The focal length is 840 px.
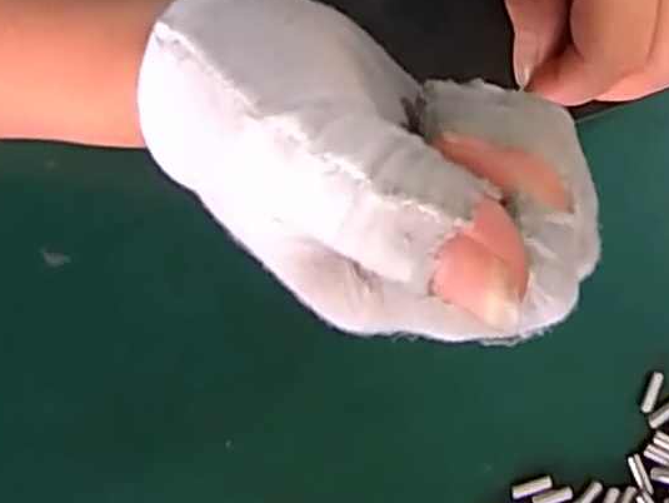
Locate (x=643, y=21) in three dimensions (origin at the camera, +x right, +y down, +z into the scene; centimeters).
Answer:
(9.4, -7.0, 24.0)

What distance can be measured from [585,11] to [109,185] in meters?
0.176

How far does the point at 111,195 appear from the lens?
1.013ft

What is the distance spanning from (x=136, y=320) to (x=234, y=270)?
3.7cm

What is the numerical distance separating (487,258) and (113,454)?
198 millimetres

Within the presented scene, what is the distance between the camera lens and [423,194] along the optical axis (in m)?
0.146

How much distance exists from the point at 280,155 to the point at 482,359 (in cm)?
15.5

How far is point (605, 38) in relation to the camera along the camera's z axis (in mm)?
241

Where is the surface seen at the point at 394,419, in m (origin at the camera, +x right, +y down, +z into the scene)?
(0.021, 0.056, 0.290)

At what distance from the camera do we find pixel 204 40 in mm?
181

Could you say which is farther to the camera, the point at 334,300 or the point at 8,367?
the point at 8,367

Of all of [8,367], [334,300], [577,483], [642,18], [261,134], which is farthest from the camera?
[8,367]

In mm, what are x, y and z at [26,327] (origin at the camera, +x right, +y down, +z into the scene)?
(-104, 24, 308)

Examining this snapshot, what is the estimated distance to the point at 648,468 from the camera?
0.905 feet

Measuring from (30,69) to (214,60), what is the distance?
0.237 ft

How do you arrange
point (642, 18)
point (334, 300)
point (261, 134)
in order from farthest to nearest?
1. point (642, 18)
2. point (334, 300)
3. point (261, 134)

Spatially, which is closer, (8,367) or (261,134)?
(261,134)

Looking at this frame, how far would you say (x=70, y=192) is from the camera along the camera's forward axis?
31.1cm

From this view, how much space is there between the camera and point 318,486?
0.291 m

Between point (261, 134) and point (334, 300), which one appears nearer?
point (261, 134)

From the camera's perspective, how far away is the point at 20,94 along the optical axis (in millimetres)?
230

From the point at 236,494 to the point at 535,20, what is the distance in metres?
0.187

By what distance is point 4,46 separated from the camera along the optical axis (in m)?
0.225
